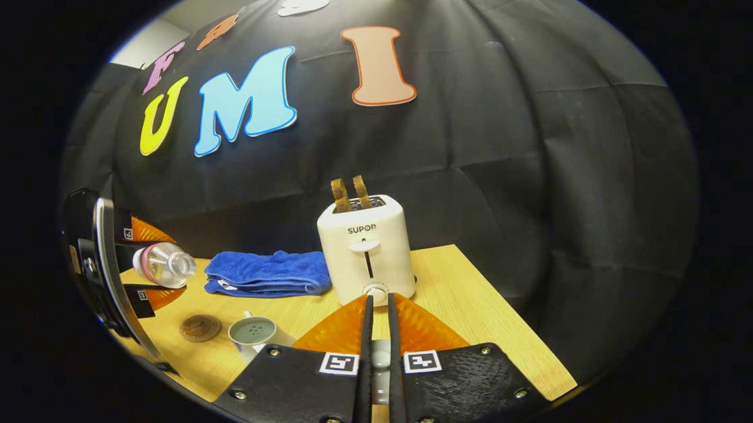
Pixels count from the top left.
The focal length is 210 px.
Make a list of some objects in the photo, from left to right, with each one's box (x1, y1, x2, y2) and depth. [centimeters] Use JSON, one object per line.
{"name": "blue letter", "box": [195, 46, 297, 157], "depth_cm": 43.1}
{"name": "blue towel", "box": [205, 250, 330, 297], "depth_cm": 36.8}
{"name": "white cup", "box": [228, 312, 295, 365], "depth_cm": 15.9}
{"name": "white toaster", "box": [317, 195, 416, 306], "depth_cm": 26.7}
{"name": "brown wooden coaster", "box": [331, 178, 352, 212], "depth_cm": 35.0}
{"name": "orange letter", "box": [341, 26, 416, 106], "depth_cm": 45.8}

